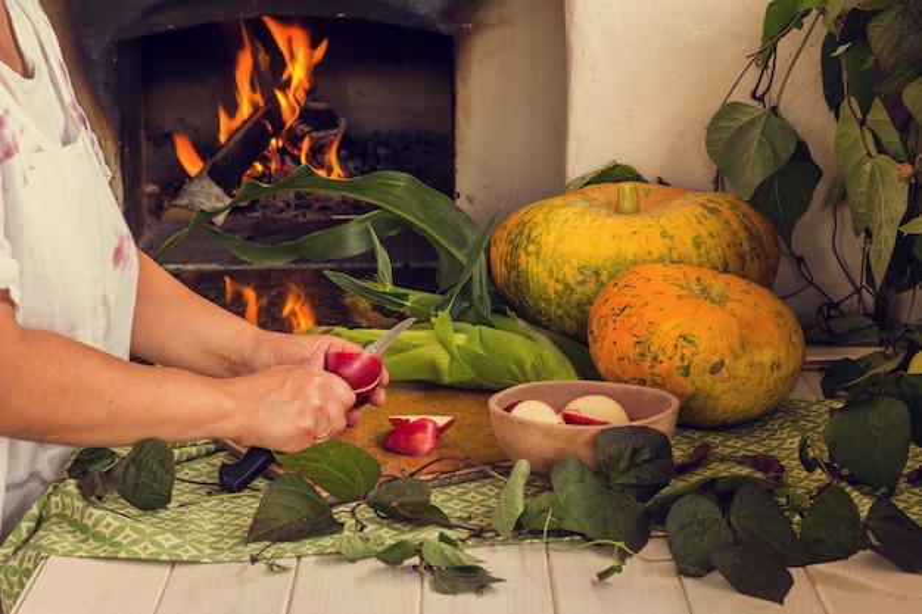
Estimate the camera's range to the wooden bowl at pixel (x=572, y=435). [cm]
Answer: 191.5 centimetres
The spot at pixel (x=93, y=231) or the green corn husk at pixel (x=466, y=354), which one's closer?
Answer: the spot at pixel (x=93, y=231)
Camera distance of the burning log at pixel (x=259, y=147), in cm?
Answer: 339.9 centimetres
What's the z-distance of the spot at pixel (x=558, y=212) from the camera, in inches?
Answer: 94.8 inches
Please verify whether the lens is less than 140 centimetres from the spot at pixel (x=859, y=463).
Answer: no
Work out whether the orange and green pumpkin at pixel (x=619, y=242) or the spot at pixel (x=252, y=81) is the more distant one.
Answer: the spot at pixel (x=252, y=81)
